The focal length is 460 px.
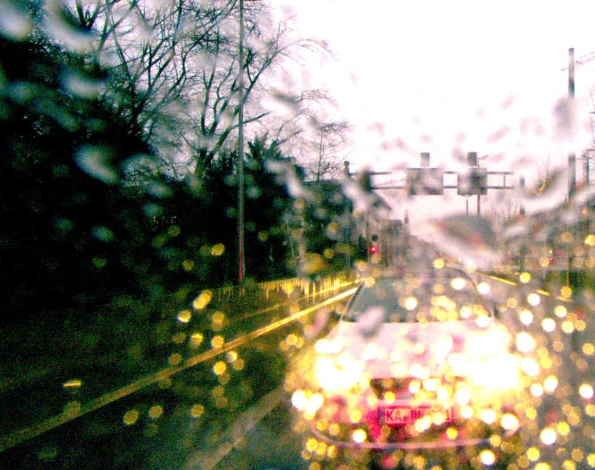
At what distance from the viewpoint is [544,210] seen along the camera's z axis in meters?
20.9

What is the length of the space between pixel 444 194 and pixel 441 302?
79.3 ft

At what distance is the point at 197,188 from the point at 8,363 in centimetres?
1608

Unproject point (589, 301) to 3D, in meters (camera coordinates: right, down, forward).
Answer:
(8.75, 1.98, 11.97)

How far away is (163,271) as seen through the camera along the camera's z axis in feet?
52.3

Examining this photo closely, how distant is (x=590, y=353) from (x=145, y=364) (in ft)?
23.3

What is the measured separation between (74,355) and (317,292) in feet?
41.2

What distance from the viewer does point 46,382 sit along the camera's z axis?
6450mm

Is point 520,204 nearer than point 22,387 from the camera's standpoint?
No

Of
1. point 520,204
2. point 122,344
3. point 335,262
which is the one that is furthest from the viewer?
point 335,262

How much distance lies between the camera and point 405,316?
6166 mm

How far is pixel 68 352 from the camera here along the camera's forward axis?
22.3 feet

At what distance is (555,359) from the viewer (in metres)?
6.25

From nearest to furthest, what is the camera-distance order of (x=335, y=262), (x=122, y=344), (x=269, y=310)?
(x=122, y=344)
(x=269, y=310)
(x=335, y=262)

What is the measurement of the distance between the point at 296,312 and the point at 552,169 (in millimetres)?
15941

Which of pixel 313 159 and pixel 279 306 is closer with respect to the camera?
pixel 279 306

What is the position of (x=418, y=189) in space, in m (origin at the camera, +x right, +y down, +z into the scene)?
(7.68, -2.91, 28.16)

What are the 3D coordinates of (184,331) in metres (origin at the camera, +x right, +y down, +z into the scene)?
(-1.95, 1.82, 9.39)

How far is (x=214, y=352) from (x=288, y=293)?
6.80 meters

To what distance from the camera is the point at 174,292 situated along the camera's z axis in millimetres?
13660

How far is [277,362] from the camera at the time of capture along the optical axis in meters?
7.84

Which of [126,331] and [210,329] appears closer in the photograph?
[126,331]

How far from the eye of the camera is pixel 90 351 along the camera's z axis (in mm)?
7167
